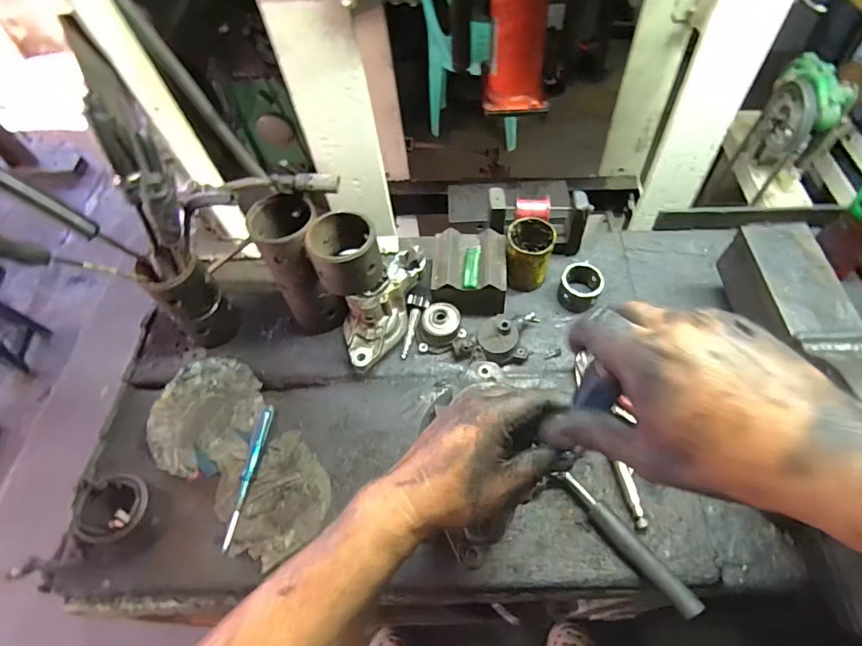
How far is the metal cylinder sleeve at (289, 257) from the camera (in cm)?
71.5
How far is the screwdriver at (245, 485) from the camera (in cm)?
66.0
